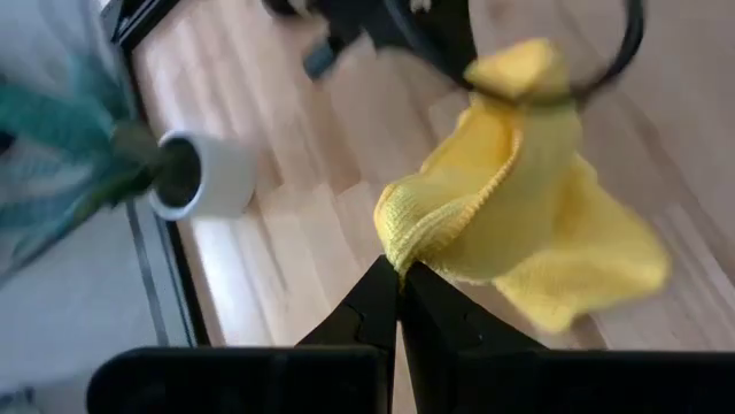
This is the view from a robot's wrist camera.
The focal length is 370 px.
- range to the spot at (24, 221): 33.1 cm
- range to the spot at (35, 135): 33.2 cm
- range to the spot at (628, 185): 28.5 cm
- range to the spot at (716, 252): 26.1 cm
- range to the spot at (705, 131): 26.6 cm
